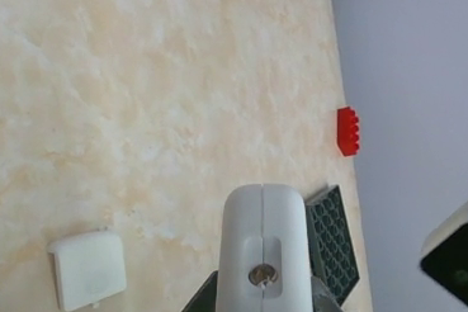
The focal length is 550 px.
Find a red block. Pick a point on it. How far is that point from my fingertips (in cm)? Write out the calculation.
Where the fingertips would meet: pixel (265, 289), depth ≈ 14.9 cm
Red block: pixel (348, 116), depth ≈ 78.4 cm
Ahead = object depth − fingertip depth = 78.4 − 14.9 = 63.5 cm
Right of the fingertips ≈ 11.9 cm
Down from the fingertips ≈ -16.5 cm
Straight-line distance = √(ahead² + right² + down²) = √(63.5² + 11.9² + (-16.5)²) = 66.7 cm
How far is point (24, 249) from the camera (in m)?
0.255
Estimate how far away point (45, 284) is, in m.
0.264
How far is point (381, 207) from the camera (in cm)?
87.3
